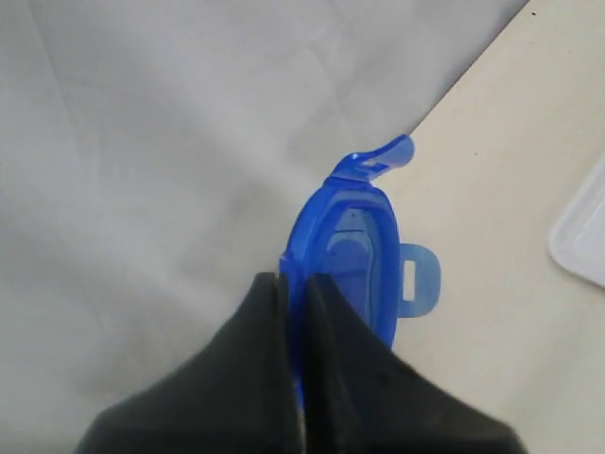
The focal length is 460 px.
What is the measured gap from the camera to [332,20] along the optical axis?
46.0cm

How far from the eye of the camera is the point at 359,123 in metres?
0.526

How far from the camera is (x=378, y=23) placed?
0.492 m

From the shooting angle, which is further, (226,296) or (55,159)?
(226,296)

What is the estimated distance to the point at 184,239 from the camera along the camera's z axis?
17.64 inches

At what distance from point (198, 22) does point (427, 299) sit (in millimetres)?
314

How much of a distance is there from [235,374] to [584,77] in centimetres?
54.1

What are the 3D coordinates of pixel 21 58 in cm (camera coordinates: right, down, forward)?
(-19.7, -10.4, 33.1)

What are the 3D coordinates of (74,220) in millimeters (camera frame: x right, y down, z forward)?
(-186, 12, 385)

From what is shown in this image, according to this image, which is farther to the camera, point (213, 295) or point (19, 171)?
point (213, 295)

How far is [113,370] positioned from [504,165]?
43.3cm

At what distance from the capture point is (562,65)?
20.22 inches

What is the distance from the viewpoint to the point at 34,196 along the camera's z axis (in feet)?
1.192

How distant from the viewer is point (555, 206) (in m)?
0.418

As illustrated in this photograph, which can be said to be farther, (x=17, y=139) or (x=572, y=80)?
(x=572, y=80)

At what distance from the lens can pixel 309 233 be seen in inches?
5.35

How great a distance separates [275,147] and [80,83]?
0.186 meters
